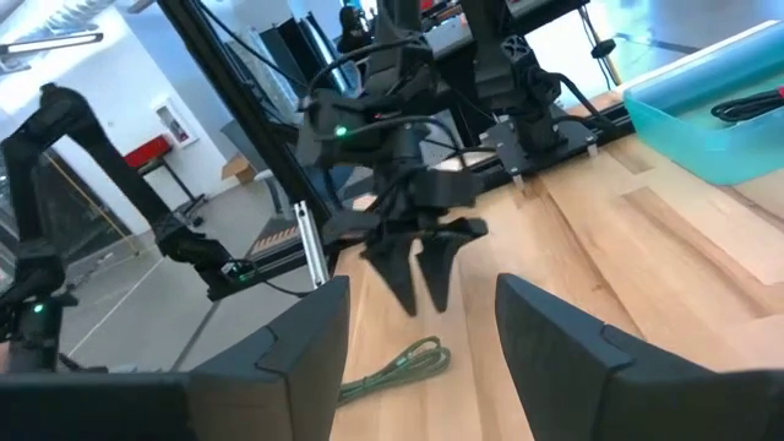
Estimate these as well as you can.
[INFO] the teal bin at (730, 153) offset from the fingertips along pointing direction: 27.5 centimeters
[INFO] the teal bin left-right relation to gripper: right
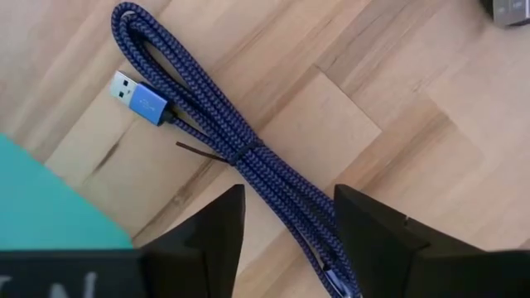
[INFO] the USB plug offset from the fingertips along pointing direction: 3.0 centimeters
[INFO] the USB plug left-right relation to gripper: left
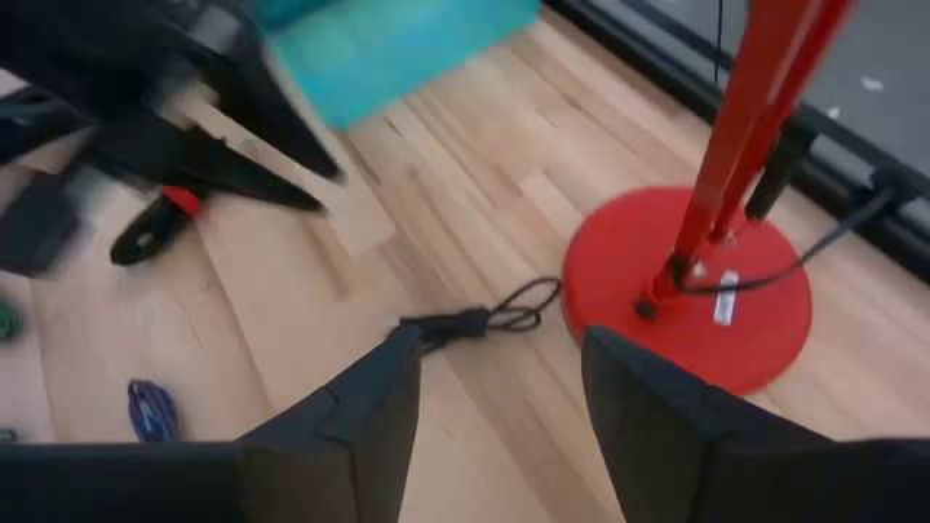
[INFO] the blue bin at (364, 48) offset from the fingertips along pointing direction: 41.1 centimeters
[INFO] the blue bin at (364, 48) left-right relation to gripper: left
